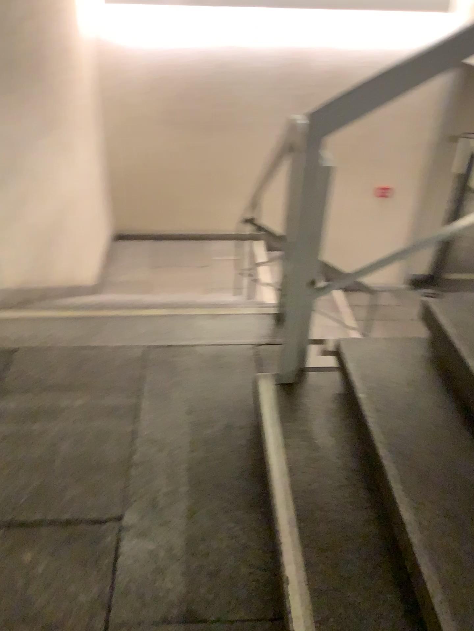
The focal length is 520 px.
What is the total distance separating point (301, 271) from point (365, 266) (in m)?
0.21

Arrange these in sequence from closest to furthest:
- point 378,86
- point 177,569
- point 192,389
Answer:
1. point 378,86
2. point 177,569
3. point 192,389

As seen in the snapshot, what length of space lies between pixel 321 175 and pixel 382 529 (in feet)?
3.24

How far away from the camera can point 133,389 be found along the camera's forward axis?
2.10 meters

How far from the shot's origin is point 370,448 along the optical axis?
1.49 metres

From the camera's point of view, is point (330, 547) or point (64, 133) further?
point (64, 133)

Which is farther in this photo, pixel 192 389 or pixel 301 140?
pixel 192 389

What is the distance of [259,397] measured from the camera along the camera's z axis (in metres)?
1.81

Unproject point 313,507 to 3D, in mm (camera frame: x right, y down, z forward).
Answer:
(218, 560, 1462)

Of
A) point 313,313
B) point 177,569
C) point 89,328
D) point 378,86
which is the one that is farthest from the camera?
point 89,328

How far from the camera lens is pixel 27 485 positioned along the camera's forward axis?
5.57 ft

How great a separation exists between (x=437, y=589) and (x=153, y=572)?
0.76 metres

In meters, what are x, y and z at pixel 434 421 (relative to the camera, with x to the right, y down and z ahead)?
(0.59, 0.34, 1.55)

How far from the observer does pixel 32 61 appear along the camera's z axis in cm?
318

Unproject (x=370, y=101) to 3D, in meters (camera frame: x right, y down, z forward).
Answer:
(0.35, -0.54, 1.36)

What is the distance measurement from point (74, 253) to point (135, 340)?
1.88 meters

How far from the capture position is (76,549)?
1517mm

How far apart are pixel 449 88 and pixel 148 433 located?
145cm

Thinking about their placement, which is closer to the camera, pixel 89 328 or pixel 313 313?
pixel 313 313

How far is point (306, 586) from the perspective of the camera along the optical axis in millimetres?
1283

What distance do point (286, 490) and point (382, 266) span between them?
76cm

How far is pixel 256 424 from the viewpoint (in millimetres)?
1886

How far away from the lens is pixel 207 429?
192 cm
